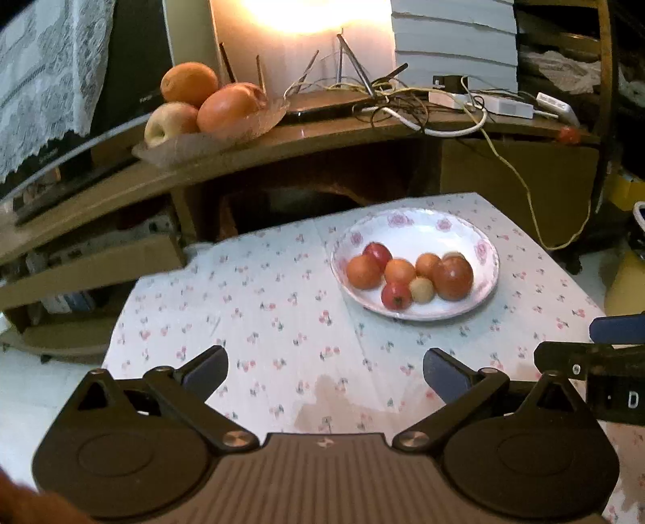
**I'd like to know the distance between the spot at (455, 385) and the spot at (231, 47). Use cm.**
78.6 centimetres

**Which is the more faraway one, the spot at (388, 324) or the spot at (455, 385)?**
the spot at (388, 324)

**What is the depth value of the spot at (231, 47), in cm?**
53.6 centimetres

**Looking at this photo, what's the depth of the spot at (485, 306), in cm?**
27.3 centimetres

**How far does the spot at (250, 111) lie from the point of view of this shot, in cm?**
32.6 centimetres

**Find the depth of the spot at (110, 358). Use cm.**
28.0 centimetres

**Quick check: how far is the spot at (250, 111) from the spot at (110, 358), in cm?**
34.6 centimetres

**Quick check: how far is the spot at (485, 306) from the spot at (388, 324), in cm?**
10.4 centimetres

